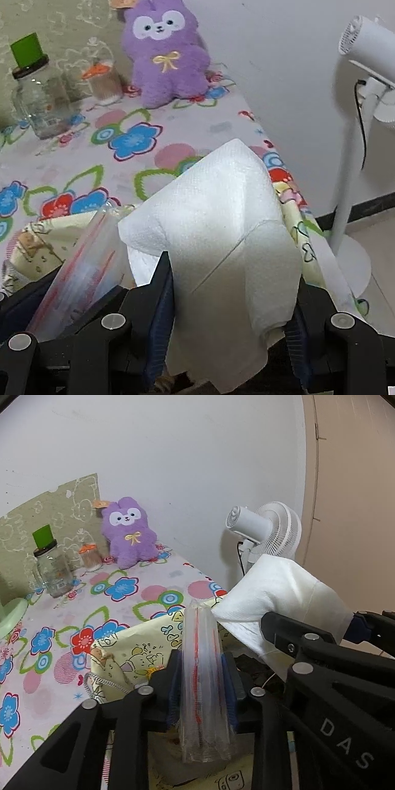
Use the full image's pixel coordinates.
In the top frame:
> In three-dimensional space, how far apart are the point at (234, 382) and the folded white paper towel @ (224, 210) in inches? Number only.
2.6
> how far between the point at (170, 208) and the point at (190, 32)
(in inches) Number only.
18.4
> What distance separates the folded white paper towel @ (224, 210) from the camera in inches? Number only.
4.4
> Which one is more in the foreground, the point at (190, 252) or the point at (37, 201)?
point at (190, 252)
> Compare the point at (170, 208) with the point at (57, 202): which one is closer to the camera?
point at (170, 208)
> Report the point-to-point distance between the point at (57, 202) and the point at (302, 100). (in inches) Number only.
23.6
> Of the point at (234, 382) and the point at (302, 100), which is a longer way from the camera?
point at (302, 100)
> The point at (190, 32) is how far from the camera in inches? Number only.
19.2
